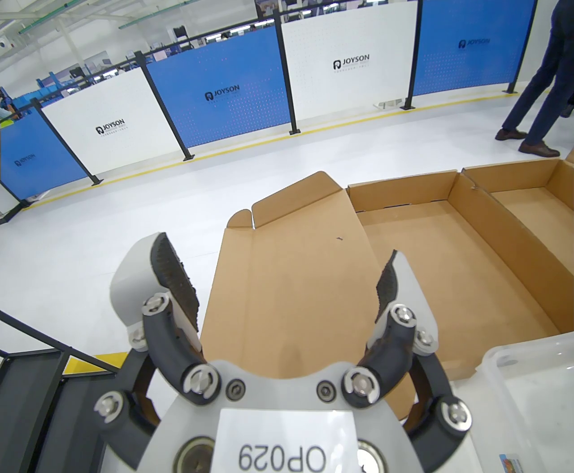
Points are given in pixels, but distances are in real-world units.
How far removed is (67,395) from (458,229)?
162.4 centimetres

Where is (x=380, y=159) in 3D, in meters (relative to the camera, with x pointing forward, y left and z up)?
(1.782, -0.855, 0.690)

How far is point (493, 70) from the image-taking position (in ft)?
7.225

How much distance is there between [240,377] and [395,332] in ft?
0.183

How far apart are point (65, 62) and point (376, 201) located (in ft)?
19.283

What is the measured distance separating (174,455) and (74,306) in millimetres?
1770

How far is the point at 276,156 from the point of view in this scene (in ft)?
6.880

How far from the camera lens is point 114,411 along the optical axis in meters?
0.063

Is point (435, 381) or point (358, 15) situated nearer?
point (435, 381)

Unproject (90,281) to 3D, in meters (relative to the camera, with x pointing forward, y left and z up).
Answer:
(1.374, 1.259, -0.273)

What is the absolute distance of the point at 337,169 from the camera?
178.9 cm

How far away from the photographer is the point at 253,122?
226.8 centimetres

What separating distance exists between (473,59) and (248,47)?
2495 mm

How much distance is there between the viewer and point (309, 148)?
210.8 cm

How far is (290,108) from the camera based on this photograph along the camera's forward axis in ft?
7.362

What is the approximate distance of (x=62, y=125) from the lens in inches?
75.58

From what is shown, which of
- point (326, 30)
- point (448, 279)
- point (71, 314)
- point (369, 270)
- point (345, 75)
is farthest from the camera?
point (345, 75)

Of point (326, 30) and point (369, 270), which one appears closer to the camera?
point (369, 270)

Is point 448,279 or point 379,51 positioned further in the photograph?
point 379,51

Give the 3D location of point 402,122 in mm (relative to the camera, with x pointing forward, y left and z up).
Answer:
(2215, -1309, 1268)

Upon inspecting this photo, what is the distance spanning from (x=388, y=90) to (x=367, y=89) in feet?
0.898

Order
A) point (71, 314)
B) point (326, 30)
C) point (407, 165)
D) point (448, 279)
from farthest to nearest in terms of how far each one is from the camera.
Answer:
point (326, 30) → point (407, 165) → point (71, 314) → point (448, 279)

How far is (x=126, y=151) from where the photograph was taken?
2.222 m
